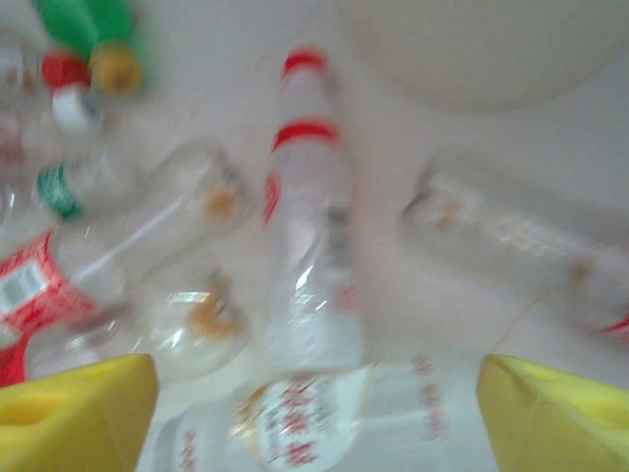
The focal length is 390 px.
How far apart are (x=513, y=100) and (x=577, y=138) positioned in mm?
46

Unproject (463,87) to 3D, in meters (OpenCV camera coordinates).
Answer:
(0.101, -0.100, 0.258)

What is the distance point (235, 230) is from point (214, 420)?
0.12 meters

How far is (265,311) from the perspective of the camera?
260 millimetres

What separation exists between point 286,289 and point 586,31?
0.25 metres

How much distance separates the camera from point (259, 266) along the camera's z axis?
0.871ft

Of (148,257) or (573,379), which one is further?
(148,257)

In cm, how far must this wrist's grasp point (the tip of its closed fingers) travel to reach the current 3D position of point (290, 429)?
11.7

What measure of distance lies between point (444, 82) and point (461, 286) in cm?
13.8

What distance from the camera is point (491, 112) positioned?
25.8 centimetres

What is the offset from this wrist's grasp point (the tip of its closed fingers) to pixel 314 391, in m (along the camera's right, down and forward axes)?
(-0.001, 0.047, 0.106)

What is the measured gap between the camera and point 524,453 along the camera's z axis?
75 millimetres

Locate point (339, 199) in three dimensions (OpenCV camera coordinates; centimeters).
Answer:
(1.6, -2.1, 22.4)

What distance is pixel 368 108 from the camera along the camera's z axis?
272 mm

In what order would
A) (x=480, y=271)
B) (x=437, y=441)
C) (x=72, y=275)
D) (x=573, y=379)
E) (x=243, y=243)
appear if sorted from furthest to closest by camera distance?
(x=243, y=243), (x=480, y=271), (x=72, y=275), (x=437, y=441), (x=573, y=379)

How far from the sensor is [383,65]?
274 millimetres

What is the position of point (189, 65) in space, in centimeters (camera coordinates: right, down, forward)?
(-9.7, -13.4, 30.1)

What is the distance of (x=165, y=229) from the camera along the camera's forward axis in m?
0.28

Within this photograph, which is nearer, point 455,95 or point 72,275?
point 72,275

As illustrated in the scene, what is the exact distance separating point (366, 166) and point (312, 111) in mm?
52

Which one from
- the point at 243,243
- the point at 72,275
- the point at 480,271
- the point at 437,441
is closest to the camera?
the point at 437,441

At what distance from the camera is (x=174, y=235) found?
0.912 feet

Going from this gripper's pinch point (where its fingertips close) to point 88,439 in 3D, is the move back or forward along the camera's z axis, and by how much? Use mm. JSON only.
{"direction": "back", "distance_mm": 26}

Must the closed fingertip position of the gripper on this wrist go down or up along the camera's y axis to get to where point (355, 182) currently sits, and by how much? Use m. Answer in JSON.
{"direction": "up", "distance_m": 0.070}

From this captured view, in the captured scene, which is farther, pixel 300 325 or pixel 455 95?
pixel 455 95

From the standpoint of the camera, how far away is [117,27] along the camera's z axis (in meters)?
0.27

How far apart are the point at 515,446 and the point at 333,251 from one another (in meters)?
0.14
